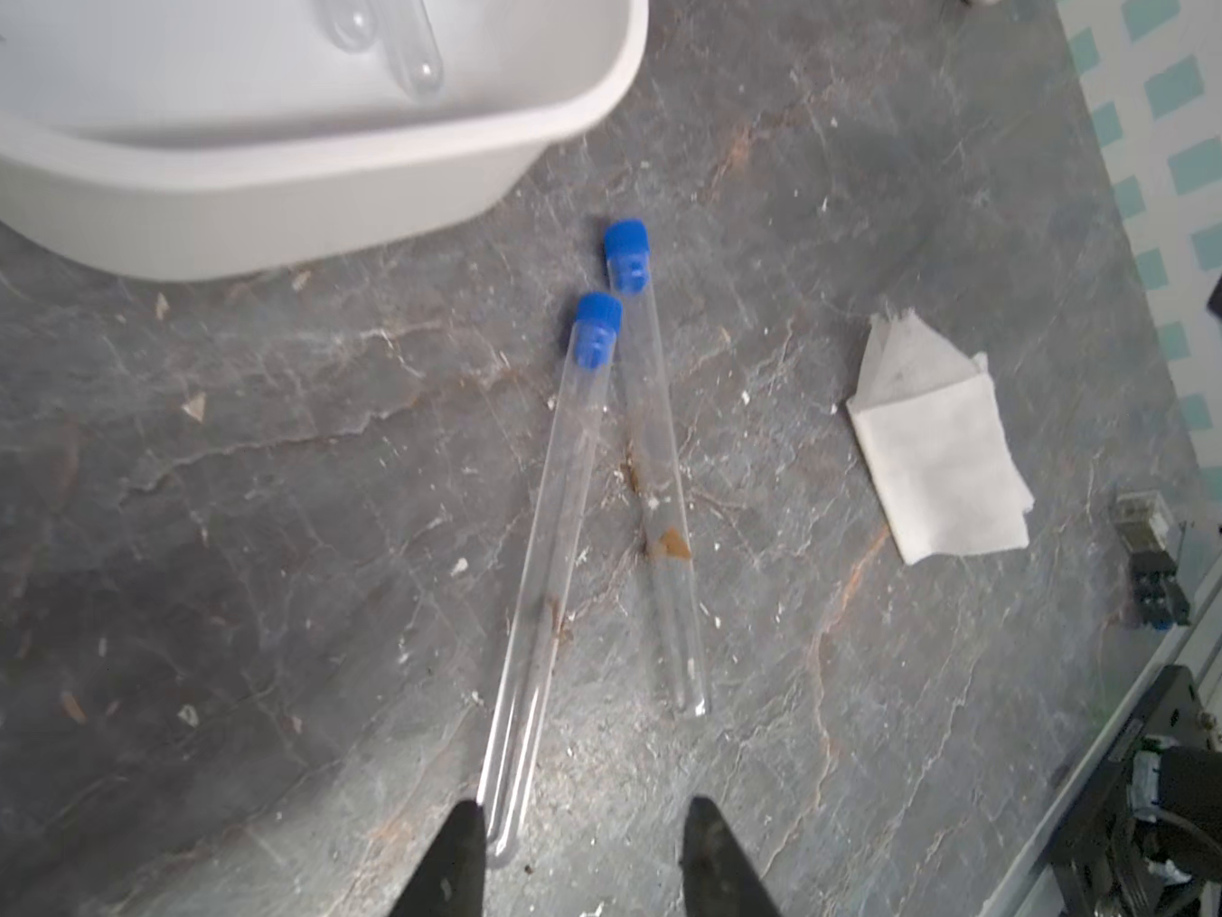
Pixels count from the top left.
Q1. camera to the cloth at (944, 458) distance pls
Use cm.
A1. 26.5 cm.

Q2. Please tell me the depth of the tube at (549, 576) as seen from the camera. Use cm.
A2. 18.6 cm.

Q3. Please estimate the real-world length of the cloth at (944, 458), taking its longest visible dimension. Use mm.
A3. 103 mm.

